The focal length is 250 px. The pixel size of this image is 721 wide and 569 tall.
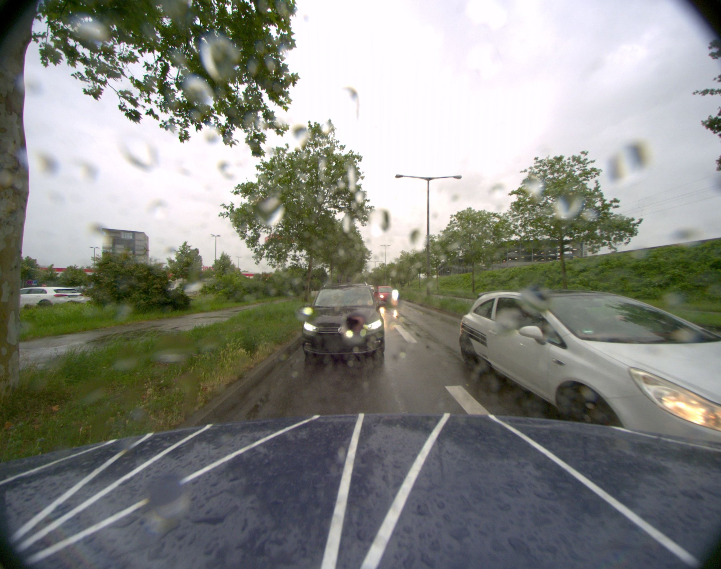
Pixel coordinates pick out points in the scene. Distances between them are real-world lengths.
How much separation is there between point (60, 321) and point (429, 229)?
20.6 metres

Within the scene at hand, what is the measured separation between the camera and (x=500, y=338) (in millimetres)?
3606

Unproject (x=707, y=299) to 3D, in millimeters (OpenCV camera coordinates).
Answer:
(25213, 879, 18488)

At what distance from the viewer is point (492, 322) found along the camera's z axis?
4.07 metres

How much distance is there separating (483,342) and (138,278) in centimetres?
1615

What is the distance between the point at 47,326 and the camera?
9072 mm

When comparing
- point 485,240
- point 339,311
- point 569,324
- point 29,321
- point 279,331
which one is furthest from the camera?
point 485,240

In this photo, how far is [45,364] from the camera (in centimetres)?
320

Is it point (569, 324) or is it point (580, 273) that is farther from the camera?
point (580, 273)

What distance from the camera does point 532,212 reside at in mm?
19884

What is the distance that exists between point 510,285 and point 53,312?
54.9 metres

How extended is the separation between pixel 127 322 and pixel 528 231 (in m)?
25.6

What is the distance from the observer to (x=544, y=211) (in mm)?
18900

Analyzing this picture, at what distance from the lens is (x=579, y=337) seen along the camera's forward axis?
362cm

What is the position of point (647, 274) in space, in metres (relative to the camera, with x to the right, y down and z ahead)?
(28.35, -1.27, 25.08)

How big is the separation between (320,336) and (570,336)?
409 centimetres

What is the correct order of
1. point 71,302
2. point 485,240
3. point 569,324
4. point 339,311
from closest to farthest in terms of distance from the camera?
point 569,324
point 339,311
point 71,302
point 485,240

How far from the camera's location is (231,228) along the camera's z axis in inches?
530

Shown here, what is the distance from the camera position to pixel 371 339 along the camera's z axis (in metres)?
5.06

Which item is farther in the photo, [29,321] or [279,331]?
[29,321]

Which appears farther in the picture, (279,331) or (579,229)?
(579,229)

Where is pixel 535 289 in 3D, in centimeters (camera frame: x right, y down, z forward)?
(2565, 36, 3748)

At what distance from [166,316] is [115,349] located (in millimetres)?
8912
